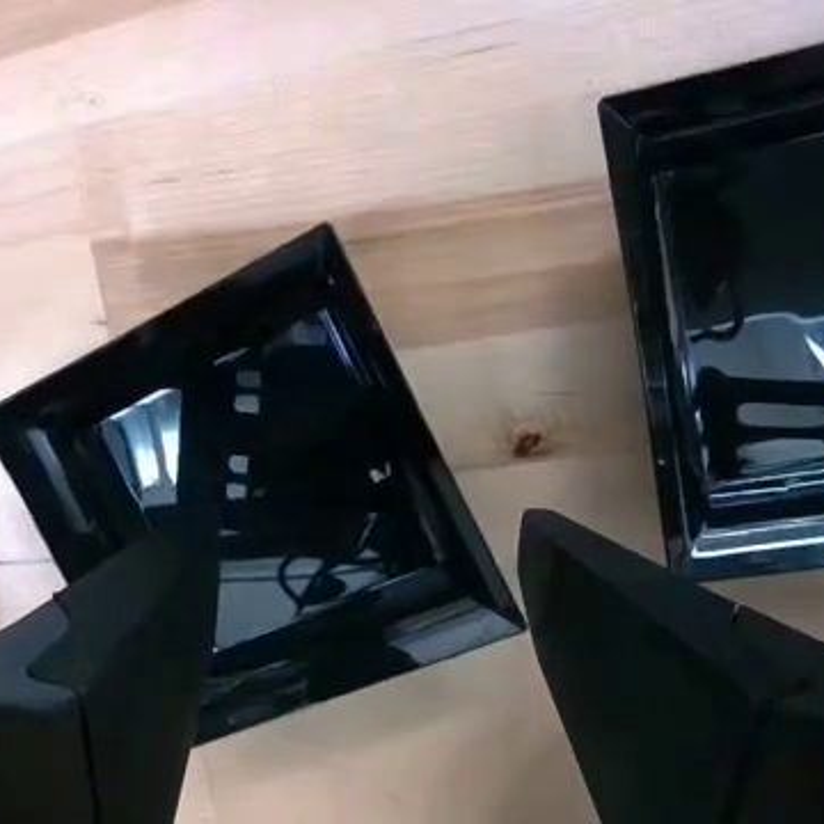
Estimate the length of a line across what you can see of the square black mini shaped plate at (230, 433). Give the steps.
Real size ≈ 6.2 cm
Edge pixels: (153, 318), (340, 692)
Size in pixels = √((340 − 153)² + (692 − 318)²) = 418 px
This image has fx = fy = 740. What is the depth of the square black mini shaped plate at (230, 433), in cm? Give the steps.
Distance = focal length × real size ÷ size in pixels = 740 × 6.2 ÷ 418 = 11.0 cm
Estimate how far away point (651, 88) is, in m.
0.086
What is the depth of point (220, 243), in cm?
10.8
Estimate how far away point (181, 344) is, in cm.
10.9
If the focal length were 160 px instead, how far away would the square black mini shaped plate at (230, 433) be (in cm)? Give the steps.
Distance = focal length × real size ÷ size in pixels = 160 × 6.2 ÷ 418 = 2.4 cm
